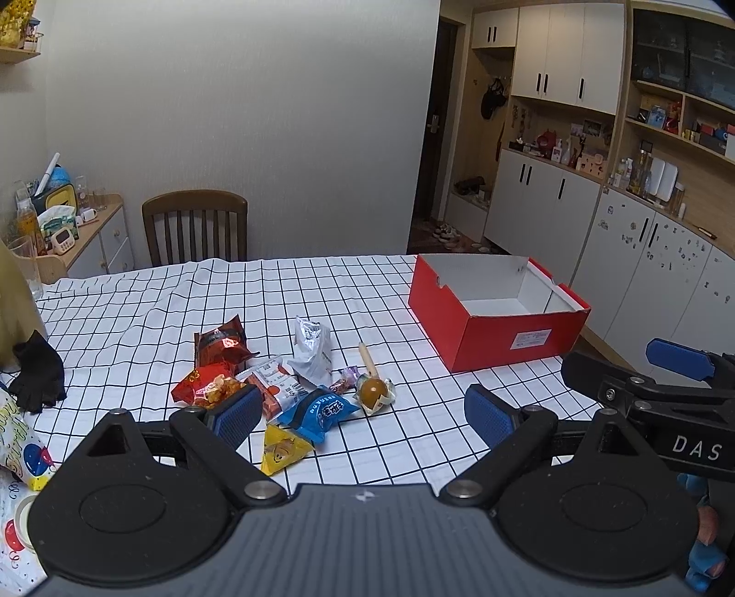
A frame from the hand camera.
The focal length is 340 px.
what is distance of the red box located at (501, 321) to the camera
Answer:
43.1 cm.
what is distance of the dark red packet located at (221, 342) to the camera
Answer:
40.5 cm.
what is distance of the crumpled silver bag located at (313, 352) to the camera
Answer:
44.2 cm.
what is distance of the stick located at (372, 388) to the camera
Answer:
40.3 cm.
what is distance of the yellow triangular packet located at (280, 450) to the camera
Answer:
31.5 cm.
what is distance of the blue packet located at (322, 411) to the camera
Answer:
35.5 cm.
